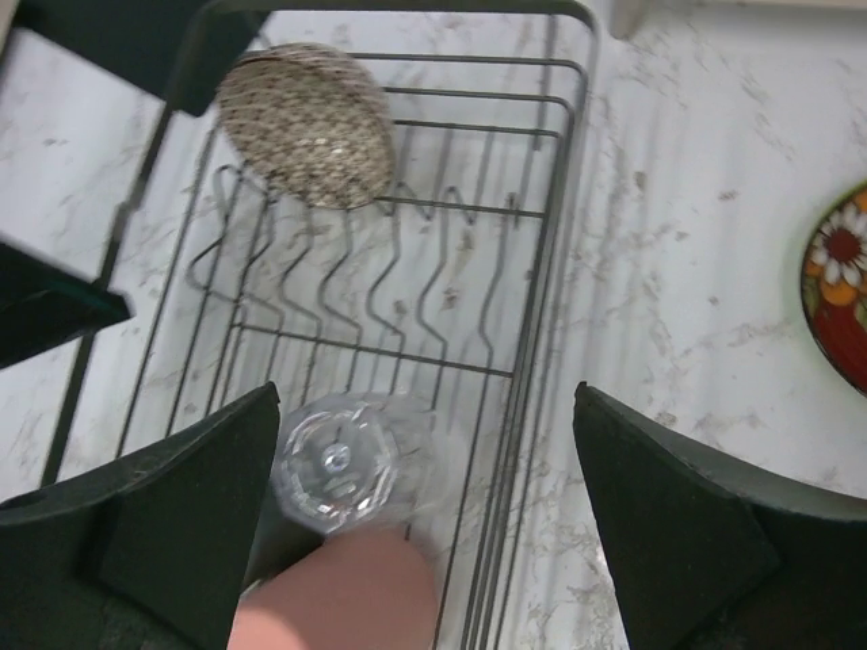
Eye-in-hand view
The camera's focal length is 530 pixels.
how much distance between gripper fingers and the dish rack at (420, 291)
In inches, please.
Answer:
9.3
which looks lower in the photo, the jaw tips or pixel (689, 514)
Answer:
pixel (689, 514)
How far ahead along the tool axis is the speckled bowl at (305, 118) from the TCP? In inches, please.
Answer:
8.8
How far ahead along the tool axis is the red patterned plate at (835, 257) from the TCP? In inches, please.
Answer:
5.9
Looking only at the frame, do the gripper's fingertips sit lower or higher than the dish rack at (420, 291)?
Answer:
lower
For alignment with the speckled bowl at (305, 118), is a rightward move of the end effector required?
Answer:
no
